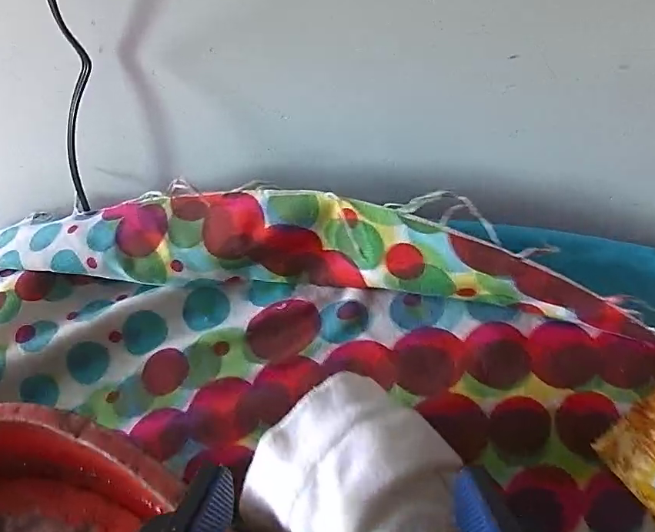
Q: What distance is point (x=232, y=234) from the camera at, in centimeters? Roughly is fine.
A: About 21 centimeters.
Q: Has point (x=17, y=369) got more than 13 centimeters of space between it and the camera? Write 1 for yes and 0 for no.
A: 1
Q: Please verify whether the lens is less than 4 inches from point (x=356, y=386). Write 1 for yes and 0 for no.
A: 0
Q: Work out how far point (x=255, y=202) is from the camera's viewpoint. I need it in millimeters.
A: About 206 millimeters.
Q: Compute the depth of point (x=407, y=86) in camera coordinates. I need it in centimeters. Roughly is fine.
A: About 19 centimeters.
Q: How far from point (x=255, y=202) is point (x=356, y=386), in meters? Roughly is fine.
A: About 0.10 meters.
